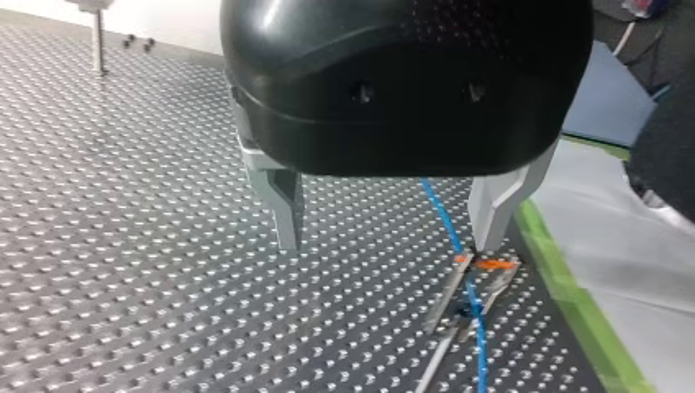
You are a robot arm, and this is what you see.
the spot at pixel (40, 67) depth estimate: 0.634 metres
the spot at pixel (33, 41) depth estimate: 0.688 metres
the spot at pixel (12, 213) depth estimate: 0.422 metres
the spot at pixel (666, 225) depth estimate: 0.779 metres
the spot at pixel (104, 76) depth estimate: 0.660 metres
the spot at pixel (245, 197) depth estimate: 0.525 metres
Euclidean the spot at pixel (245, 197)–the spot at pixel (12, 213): 0.203 metres
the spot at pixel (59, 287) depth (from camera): 0.375 metres
